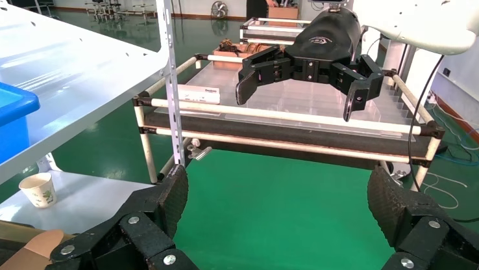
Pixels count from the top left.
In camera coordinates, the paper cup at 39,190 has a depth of 76.3 cm.
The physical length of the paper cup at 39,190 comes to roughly 9.6 cm.
